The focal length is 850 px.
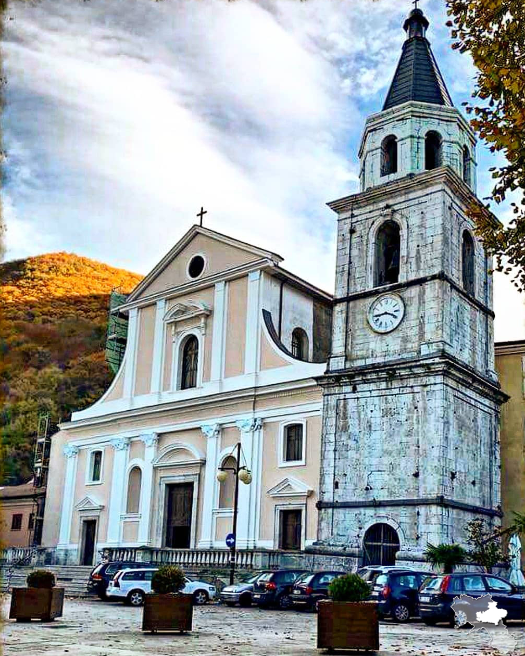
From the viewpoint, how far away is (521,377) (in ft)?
106

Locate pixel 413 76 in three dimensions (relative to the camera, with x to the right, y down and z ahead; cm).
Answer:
(549, -914, 3082)

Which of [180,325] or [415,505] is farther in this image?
[180,325]

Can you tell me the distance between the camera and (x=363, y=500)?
26.5m

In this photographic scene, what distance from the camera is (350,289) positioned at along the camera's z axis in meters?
29.7

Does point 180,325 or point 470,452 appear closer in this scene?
point 470,452

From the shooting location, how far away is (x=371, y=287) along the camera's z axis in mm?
29084

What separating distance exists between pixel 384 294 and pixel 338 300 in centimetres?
191

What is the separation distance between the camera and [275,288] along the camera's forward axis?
3353 cm

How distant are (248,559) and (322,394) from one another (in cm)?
602

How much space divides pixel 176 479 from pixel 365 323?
34.4ft

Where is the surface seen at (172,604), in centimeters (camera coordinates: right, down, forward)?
(-153, 469, 1436)

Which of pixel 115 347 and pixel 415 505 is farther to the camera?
pixel 115 347

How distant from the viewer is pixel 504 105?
11.3 meters

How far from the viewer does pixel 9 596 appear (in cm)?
2769

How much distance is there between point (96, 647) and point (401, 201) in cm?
2035

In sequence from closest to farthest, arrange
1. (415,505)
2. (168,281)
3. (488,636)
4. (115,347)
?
(488,636)
(415,505)
(168,281)
(115,347)

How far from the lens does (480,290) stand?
99.0 ft

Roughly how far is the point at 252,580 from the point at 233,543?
11.7ft

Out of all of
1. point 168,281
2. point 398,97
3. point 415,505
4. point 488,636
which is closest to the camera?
point 488,636

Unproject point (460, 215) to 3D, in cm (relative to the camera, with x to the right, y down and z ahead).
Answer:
(687, -391, 2937)

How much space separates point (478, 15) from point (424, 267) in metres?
17.3

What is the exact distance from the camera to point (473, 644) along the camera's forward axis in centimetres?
1362
